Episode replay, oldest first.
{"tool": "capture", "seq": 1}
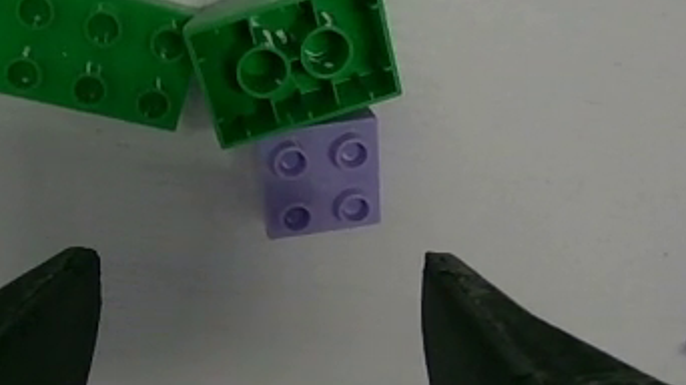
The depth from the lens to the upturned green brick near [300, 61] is 19.4 cm.
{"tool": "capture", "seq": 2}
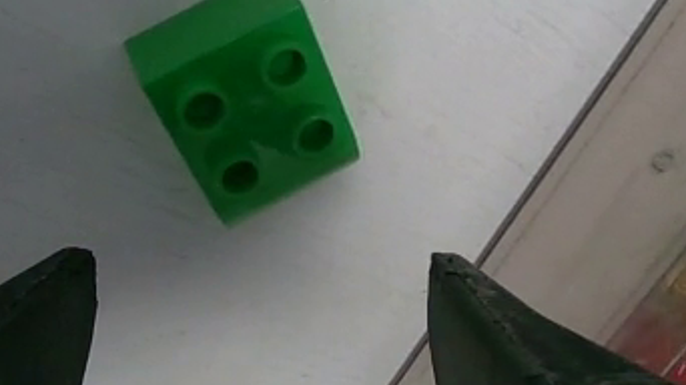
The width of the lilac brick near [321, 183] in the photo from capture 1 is 3.0 cm.
